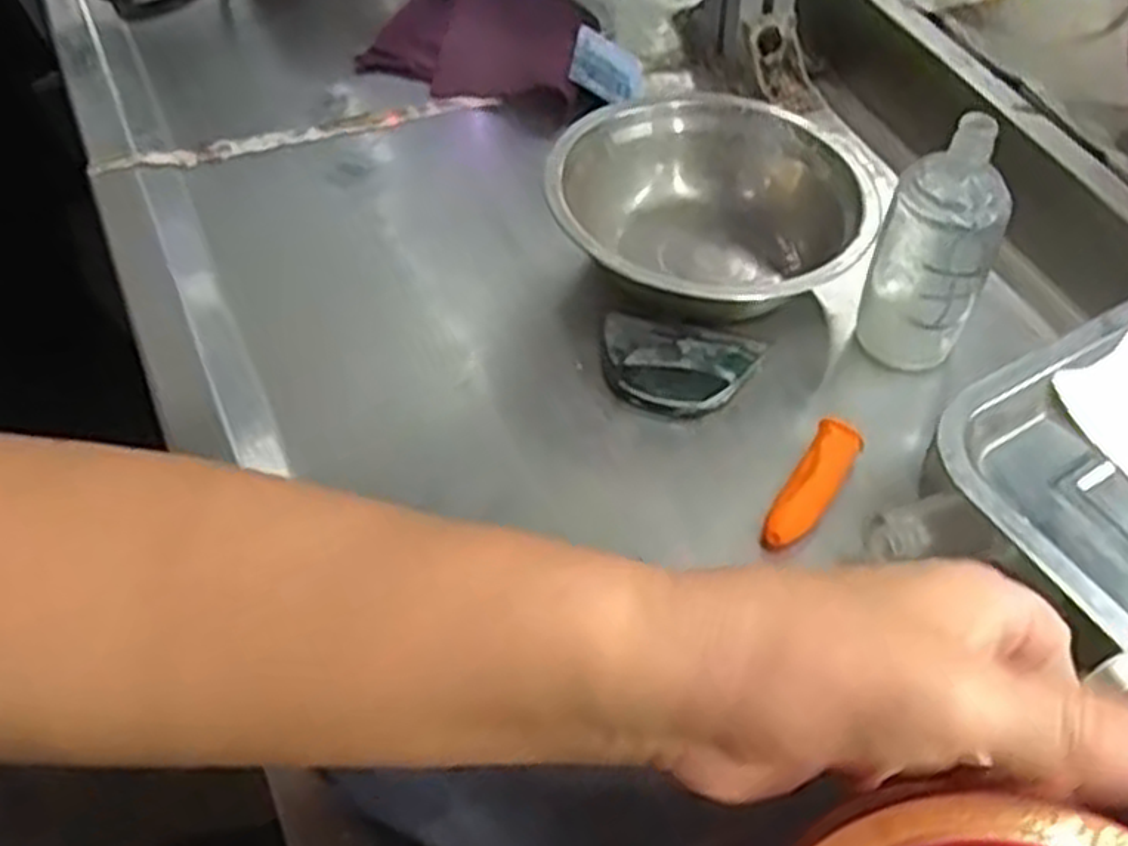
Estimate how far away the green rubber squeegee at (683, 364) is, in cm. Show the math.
Endpoints: (600, 332), (760, 362)
Actual span ≈ 7.8 cm
Apparent span = √((760 - 600)² + (362 - 332)²) = 163 px
Focal length ≈ 1030 px
Depth = focal length · actual span / apparent span = 1030 · 7.8 / 163 = 49.3 cm
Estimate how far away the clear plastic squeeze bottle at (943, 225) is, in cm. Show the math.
Endpoints: (985, 114), (892, 369)
Actual span ≈ 12.7 cm
Apparent span = √((985 - 892)² + (369 - 114)²) = 271 px
Depth = focal length · actual span / apparent span = 1030 · 12.7 / 271 = 48.3 cm
